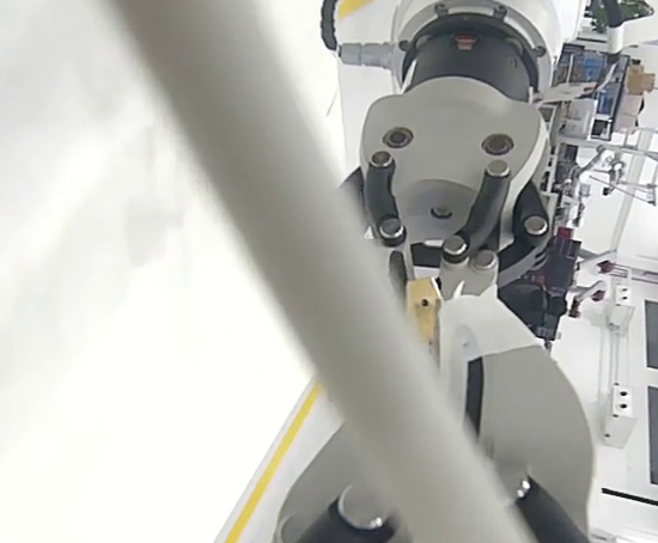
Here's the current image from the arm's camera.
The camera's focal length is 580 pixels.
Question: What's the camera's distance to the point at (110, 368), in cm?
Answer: 37.2 centimeters

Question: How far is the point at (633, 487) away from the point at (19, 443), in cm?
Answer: 669.2 centimeters

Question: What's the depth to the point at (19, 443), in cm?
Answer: 31.3 centimeters

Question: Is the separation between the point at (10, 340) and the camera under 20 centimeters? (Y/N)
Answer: N

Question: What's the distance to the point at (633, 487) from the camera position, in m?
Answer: 5.559 meters

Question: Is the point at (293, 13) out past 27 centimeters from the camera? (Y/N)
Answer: Y

